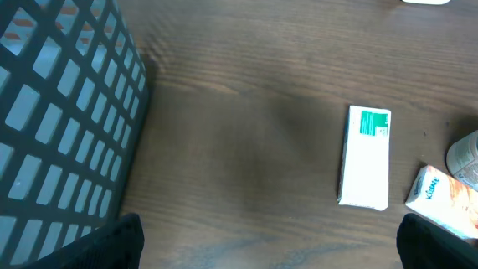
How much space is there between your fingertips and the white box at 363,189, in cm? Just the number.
23.4
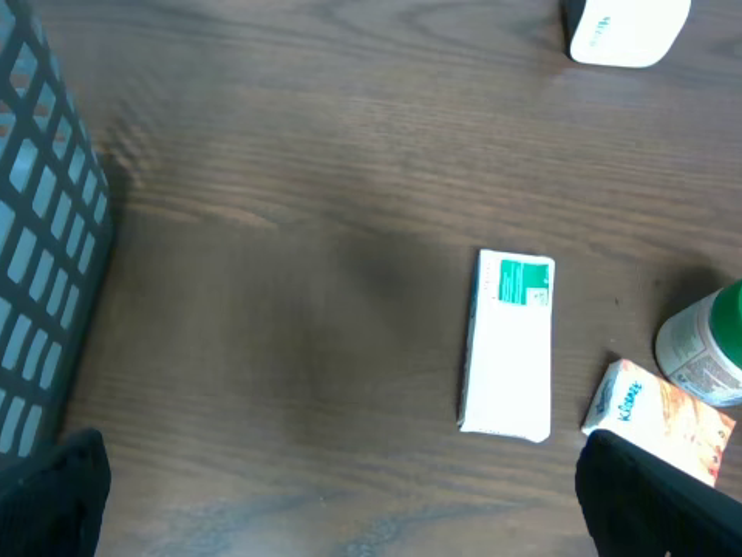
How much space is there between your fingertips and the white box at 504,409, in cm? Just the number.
23.6
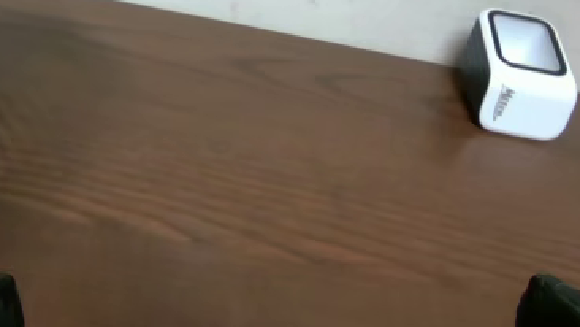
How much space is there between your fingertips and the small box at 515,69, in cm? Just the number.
43.7
